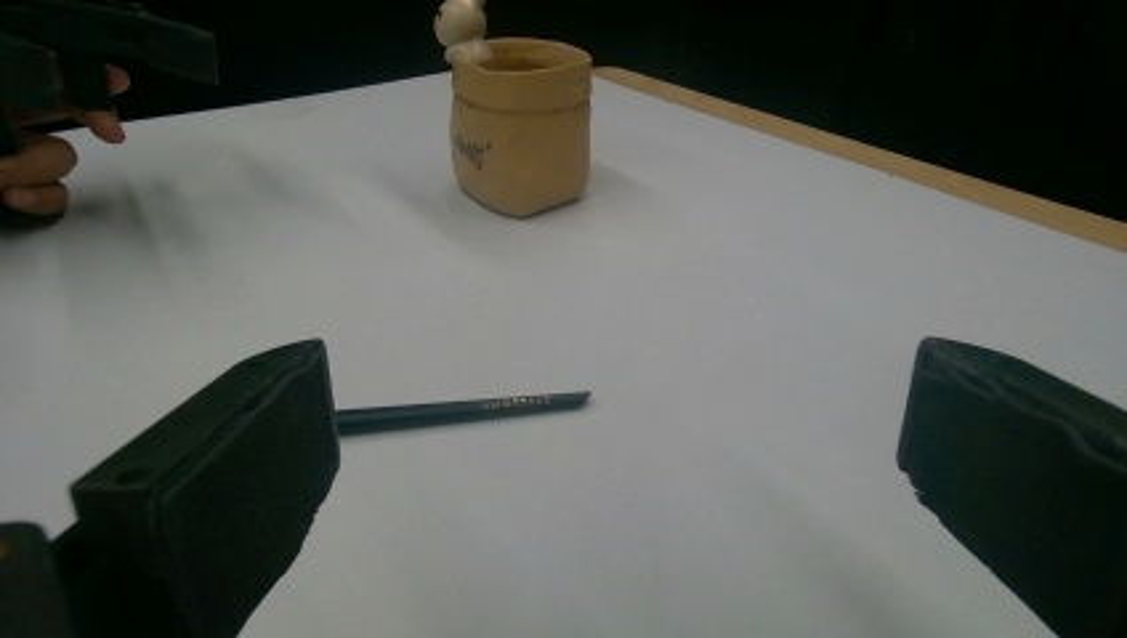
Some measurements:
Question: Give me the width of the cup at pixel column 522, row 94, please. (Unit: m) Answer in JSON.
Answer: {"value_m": 0.076}

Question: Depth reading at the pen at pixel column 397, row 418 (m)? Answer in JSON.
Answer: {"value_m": 0.193}

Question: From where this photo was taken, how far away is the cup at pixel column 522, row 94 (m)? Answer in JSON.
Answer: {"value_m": 0.280}

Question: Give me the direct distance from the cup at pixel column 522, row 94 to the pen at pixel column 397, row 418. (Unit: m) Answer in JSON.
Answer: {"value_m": 0.170}

